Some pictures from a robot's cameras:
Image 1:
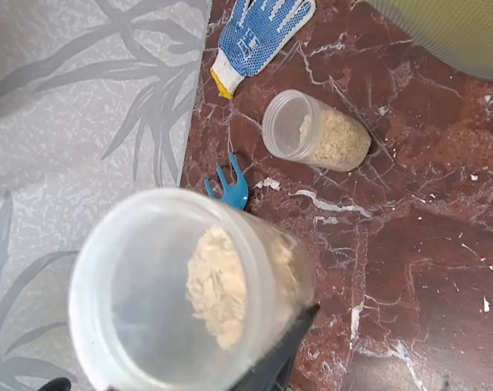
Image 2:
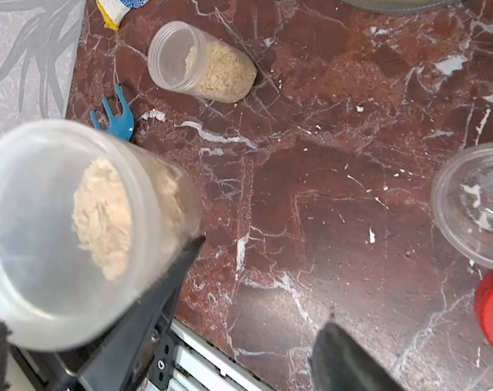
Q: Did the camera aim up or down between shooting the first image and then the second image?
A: Down.
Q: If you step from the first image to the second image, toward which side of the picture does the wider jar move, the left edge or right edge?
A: Left edge.
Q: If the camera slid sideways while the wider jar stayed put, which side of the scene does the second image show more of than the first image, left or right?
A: Right.
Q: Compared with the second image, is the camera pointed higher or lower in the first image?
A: Higher.
